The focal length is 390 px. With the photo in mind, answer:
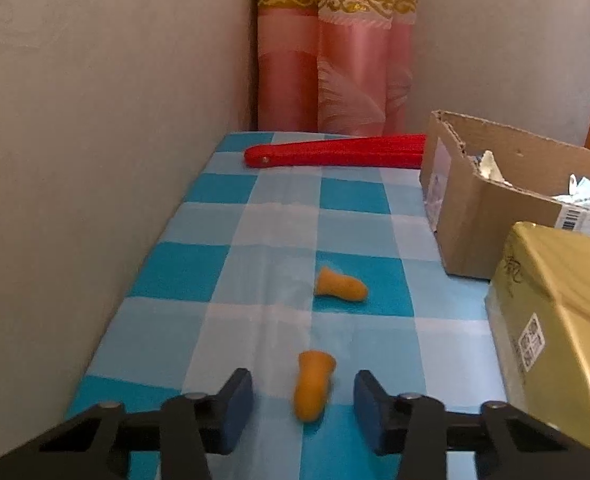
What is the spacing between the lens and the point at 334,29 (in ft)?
1.441

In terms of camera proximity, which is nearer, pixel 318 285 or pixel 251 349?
pixel 251 349

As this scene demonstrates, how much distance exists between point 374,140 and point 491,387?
0.934ft

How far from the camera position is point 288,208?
0.295m

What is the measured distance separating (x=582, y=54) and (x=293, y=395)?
4.167 ft

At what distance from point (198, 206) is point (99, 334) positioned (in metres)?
0.137

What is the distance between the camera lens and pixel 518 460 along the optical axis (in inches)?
2.33

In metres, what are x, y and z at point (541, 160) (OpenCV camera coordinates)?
(0.215, -0.076, 0.293)

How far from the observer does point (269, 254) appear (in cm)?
24.3

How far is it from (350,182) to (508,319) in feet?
0.659

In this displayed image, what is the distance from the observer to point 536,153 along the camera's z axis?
0.957ft

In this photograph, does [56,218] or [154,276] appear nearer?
[56,218]

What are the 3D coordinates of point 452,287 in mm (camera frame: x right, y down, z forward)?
(94, 27, 221)

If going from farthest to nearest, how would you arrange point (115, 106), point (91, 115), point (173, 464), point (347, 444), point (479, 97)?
point (479, 97) → point (115, 106) → point (91, 115) → point (347, 444) → point (173, 464)

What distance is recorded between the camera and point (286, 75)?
52.9 centimetres

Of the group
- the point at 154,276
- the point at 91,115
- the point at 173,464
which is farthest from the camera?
the point at 154,276

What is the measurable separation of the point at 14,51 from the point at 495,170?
25.5 cm

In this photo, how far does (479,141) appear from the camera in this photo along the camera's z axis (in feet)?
0.985

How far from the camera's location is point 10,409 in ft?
0.353

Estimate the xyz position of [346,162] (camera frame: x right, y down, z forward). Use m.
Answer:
(0.048, -0.074, 0.365)

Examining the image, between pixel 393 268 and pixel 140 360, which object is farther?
pixel 393 268

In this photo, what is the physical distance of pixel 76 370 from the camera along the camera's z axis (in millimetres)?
157

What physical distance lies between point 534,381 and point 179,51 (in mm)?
304
